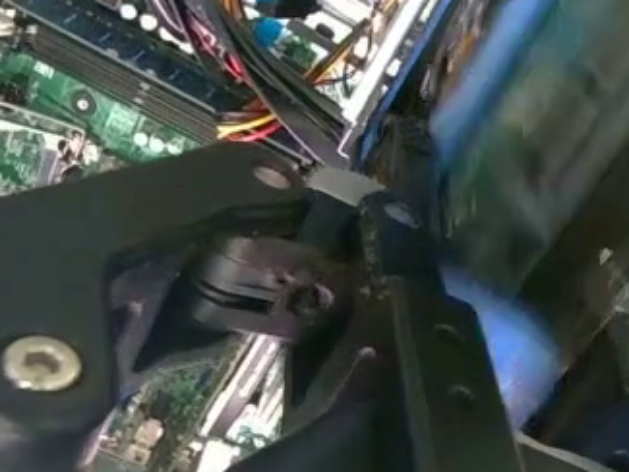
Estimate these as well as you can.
Work out how far the surface at (78, 28) is from the camera's viewpoint.
1. 61 centimeters 2. 33 centimeters
2. 33 centimeters
What distance is the surface at (293, 198) from the camera at?
1. 17 centimeters 2. 41 centimeters 3. 11 centimeters 4. 26 centimeters
3. 11 centimeters
What distance separates the surface at (399, 387) from the camera?
1. 8 centimeters 2. 17 centimeters 3. 38 centimeters
1. 8 centimeters
What distance is the surface at (233, 95) from the camera at?
1. 34 centimeters 2. 21 centimeters
1. 34 centimeters
Seen from the camera, which is farther off, the surface at (155, 223) or the surface at (24, 126)?
1. the surface at (24, 126) 2. the surface at (155, 223)
1. the surface at (24, 126)
the depth at the surface at (614, 428)?
1. 10 centimeters 2. 15 centimeters
1. 10 centimeters
Please compute the straight-line distance between the surface at (24, 126) and the surface at (293, 198).
1. 29 centimeters 2. 44 centimeters
1. 29 centimeters
